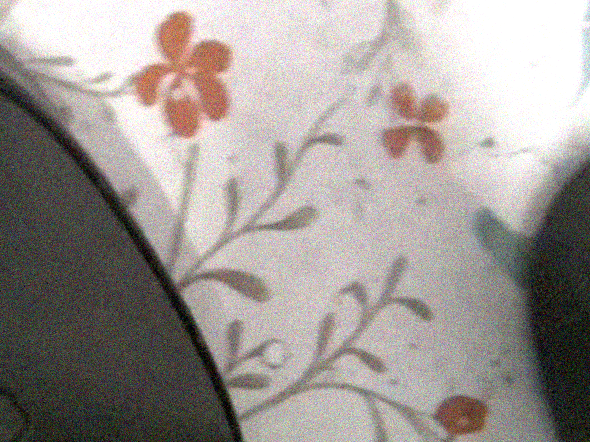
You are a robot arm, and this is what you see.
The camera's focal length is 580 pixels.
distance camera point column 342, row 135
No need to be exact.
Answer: 118 mm
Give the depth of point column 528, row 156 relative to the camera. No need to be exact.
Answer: 135 mm
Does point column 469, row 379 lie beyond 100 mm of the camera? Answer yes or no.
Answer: yes
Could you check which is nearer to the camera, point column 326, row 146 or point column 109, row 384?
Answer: point column 109, row 384
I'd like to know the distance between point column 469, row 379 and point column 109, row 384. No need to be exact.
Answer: 79 mm
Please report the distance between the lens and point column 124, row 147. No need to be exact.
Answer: 101 mm
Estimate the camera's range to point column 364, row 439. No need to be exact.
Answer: 119 mm
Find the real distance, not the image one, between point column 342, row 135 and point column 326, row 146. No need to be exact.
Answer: 4 mm
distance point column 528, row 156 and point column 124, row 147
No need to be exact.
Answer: 82 mm
